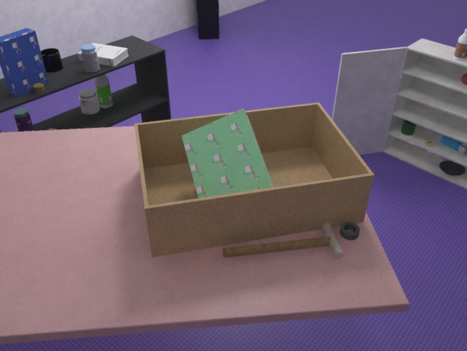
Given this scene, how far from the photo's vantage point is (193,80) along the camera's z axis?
3772mm

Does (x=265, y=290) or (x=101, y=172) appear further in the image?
(x=101, y=172)

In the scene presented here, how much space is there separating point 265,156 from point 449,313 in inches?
44.30

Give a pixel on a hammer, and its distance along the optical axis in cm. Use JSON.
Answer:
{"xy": [290, 245], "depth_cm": 125.1}

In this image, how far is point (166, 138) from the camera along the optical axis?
4.915ft

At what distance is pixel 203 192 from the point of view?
130.4 centimetres

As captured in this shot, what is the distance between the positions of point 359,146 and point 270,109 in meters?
1.534

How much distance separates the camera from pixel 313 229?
132.5cm

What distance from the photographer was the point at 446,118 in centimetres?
277.0

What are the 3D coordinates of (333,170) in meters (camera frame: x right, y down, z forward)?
(0.314, -0.015, 1.497)

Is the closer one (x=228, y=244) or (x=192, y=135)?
(x=228, y=244)

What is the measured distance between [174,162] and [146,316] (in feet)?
1.935

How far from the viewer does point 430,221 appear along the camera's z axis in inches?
97.73

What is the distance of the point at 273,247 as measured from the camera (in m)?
1.245

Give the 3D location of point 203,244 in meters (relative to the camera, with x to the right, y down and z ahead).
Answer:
(-0.079, 0.183, 1.261)

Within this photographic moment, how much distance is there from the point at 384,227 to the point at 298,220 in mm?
1312

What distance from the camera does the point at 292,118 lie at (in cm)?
156.3

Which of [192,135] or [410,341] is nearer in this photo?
[192,135]
